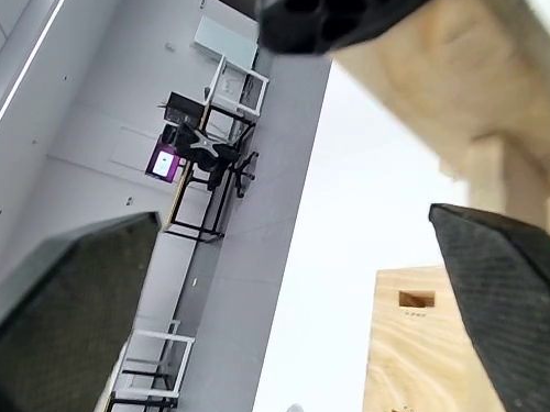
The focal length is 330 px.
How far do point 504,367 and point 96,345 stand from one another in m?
0.080

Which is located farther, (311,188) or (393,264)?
(311,188)

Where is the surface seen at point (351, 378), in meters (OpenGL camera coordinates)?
(0.068, -0.153, -0.296)

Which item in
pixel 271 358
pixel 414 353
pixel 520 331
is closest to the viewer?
pixel 520 331

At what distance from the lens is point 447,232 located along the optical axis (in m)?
0.084

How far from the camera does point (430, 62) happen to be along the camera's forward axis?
3.43 inches

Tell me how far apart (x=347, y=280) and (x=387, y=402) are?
0.139 meters

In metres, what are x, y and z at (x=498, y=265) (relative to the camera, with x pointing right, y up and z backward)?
(0.044, -0.012, -0.066)

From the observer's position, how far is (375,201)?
345 mm

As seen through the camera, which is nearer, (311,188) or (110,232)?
(110,232)

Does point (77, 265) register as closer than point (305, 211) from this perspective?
Yes

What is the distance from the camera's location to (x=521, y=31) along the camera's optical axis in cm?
7.8

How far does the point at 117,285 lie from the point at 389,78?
0.090m

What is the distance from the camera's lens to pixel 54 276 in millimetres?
57

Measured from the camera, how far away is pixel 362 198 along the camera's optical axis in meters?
0.367

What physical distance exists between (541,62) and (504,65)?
1.1 cm

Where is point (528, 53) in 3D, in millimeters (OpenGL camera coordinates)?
(61, 37, -79)

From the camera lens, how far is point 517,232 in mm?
65

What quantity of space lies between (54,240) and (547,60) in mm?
124

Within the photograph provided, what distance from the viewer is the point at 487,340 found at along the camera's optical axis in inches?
2.71

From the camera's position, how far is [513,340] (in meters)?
0.062

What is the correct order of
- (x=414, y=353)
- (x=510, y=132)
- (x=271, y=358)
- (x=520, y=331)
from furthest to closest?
(x=271, y=358) > (x=414, y=353) > (x=510, y=132) > (x=520, y=331)
